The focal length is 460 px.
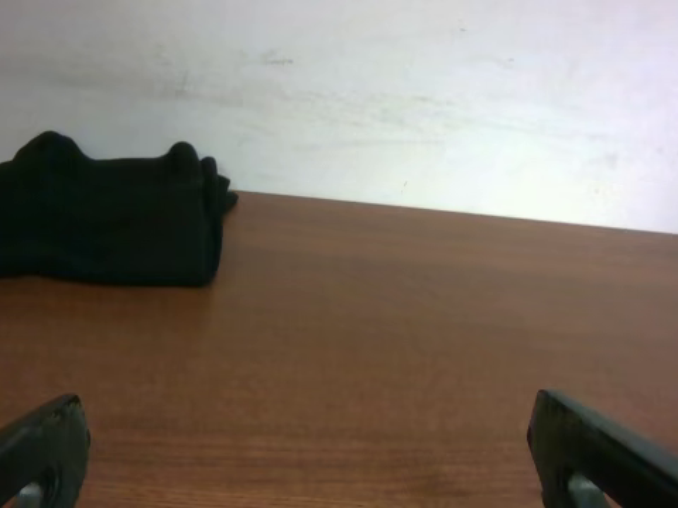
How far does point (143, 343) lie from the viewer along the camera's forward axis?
345mm

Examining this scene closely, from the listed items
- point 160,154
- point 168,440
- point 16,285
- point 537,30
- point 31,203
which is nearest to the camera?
point 168,440

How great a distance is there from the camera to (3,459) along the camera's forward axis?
0.220 ft

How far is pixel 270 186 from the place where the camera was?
0.63 meters

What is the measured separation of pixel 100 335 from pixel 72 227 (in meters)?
0.14

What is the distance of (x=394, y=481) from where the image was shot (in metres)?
0.28

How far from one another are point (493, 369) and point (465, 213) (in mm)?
319

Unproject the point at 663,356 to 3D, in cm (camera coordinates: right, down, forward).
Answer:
(29.3, 9.3, 42.9)

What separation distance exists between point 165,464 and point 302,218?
1.182 ft

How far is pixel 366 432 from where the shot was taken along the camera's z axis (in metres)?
0.31

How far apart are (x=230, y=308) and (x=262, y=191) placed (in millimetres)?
267

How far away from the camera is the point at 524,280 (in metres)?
0.52

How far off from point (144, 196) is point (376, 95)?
11.93 inches

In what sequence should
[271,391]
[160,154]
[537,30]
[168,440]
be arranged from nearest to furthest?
[168,440], [271,391], [537,30], [160,154]

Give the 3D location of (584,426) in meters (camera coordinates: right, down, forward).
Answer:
(0.042, 0.030, 0.080)

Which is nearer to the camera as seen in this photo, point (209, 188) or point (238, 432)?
point (238, 432)

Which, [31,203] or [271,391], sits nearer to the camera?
[271,391]

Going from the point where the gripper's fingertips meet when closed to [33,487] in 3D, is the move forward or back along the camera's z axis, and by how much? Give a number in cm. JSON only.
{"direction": "back", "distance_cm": 1.7}

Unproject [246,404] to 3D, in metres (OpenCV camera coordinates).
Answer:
(-0.064, 0.103, 0.310)

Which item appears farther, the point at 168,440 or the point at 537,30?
the point at 537,30

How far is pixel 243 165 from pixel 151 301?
0.900 ft

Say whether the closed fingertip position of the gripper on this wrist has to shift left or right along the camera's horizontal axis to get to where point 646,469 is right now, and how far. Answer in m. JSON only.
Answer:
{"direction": "right", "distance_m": 0.049}

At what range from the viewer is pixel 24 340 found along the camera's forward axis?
1.080 ft

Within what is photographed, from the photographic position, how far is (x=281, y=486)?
0.863 ft

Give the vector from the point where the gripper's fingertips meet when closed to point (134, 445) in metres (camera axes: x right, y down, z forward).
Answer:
(-0.118, 0.082, 0.175)

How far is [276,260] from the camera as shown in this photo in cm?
47.9

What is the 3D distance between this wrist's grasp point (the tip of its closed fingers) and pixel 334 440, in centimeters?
21.9
